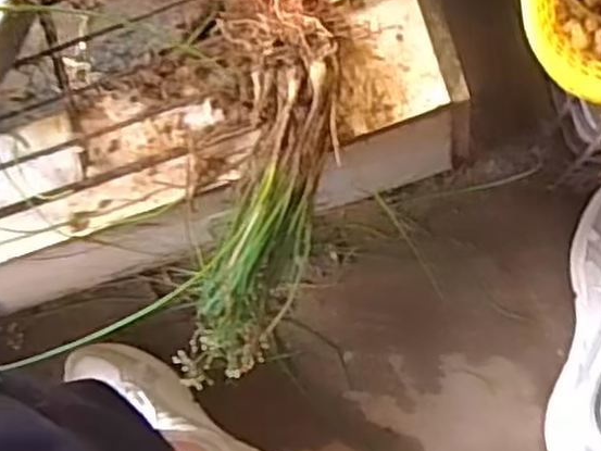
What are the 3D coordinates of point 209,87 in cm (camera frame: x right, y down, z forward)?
(-5.8, -8.7, 50.8)

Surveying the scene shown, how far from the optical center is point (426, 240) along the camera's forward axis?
757 mm

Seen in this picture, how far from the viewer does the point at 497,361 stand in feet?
2.394

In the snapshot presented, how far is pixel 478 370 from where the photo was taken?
0.731 metres

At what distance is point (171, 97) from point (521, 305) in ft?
1.313

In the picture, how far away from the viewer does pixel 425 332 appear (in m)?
0.744

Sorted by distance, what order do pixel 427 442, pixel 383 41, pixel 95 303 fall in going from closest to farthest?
pixel 383 41, pixel 427 442, pixel 95 303

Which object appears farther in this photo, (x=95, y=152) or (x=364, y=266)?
(x=364, y=266)

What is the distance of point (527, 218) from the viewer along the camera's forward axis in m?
0.745

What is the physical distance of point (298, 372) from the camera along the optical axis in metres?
0.765

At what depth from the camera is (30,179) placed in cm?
52.7

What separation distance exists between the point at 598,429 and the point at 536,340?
0.131 m

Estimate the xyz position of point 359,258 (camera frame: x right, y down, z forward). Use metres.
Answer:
(0.058, 0.033, 0.767)

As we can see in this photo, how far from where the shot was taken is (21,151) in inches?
20.86

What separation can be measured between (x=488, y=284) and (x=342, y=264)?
5.55 inches

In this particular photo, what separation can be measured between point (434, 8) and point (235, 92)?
0.440ft

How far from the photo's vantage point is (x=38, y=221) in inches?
20.78

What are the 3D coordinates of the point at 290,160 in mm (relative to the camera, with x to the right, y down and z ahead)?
(-6, -39, 481)

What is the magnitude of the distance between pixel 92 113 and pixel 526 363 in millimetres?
450

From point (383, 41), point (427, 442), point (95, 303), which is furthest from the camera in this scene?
point (95, 303)

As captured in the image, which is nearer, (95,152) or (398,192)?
(95,152)

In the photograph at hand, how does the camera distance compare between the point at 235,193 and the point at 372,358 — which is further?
the point at 372,358

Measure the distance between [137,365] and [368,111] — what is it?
15.03 inches
